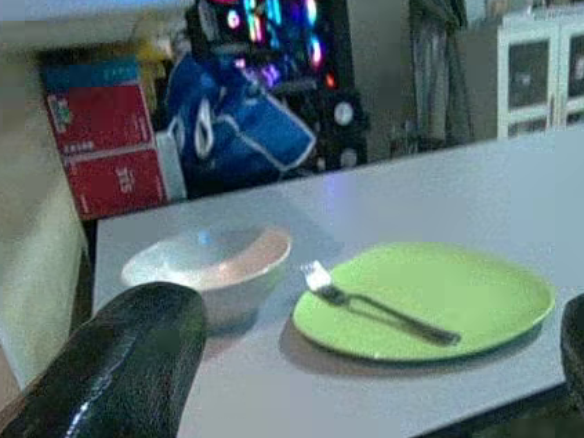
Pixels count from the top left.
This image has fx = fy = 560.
### What's the range from the camera to the point at (3,283)?
45.6 cm.

### Does the point at (390,409) sit beyond the 16 cm mark from the camera? Return a boolean.
True

### How far does the point at (231,372) lie from the point of view of this shot?
42.3 cm.

### What distance separates the point at (189,109) from the point at (3,283)?
61.7 cm.

### How far is the point at (285,246) to the point at (503,297)?
19.8 cm.

### Estimate how far from the lens the point at (189,109) is.
102.1 cm.

### How far into the scene is the point at (263,151), counting from the camera?
105.5 cm.

